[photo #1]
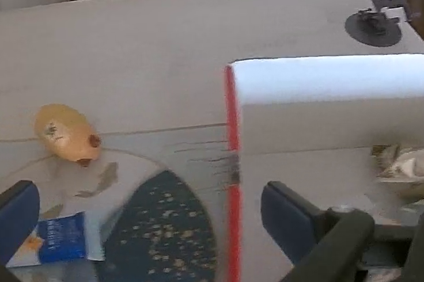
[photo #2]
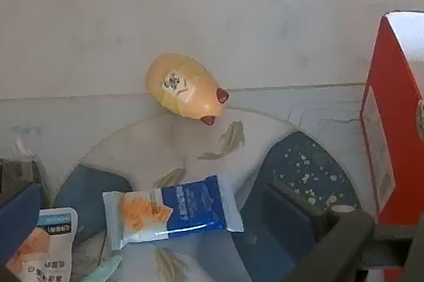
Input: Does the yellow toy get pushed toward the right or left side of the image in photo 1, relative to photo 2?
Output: left
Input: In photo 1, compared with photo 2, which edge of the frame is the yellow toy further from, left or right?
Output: right
